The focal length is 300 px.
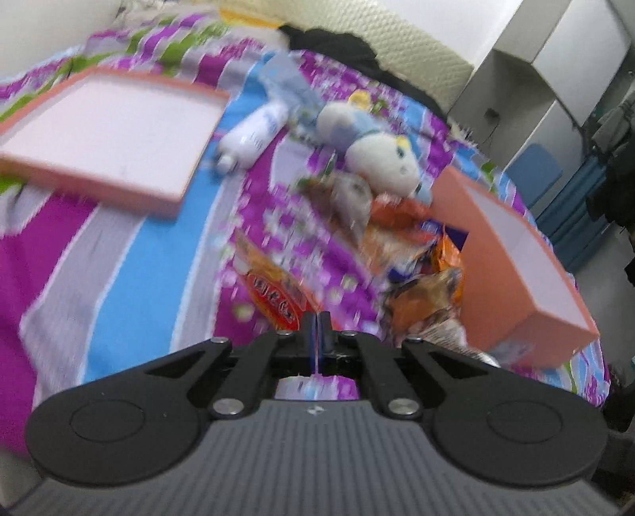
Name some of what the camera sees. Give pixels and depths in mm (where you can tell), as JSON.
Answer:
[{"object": "white plush toy", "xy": [377, 147], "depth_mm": 456}, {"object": "open pink box", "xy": [516, 278], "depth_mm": 296}, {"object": "orange packet", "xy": [417, 238], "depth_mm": 435}, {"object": "red-and-gold snack packet", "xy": [274, 289]}, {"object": "shallow pink lid", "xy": [99, 178], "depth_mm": 229}, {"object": "white bottle", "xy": [254, 135], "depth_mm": 387}]

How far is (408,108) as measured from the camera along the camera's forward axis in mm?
751

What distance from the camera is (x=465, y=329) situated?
35.2 centimetres

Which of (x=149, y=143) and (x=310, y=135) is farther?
(x=310, y=135)

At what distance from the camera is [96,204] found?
0.242m

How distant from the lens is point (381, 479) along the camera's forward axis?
0.039 meters

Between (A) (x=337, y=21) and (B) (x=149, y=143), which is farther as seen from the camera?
(A) (x=337, y=21)

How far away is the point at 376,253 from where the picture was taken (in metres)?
0.374

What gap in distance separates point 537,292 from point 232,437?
69.2cm

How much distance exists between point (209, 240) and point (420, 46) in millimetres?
2039

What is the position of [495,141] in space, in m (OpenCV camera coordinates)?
(1.382, -0.836, 1.886)

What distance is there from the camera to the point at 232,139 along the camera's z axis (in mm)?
362

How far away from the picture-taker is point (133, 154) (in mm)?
315

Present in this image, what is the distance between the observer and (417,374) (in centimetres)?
8.2

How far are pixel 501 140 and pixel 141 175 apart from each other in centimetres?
234.1

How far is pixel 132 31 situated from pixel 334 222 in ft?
2.824

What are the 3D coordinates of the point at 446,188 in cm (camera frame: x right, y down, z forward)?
(23.2, -10.9, 49.0)
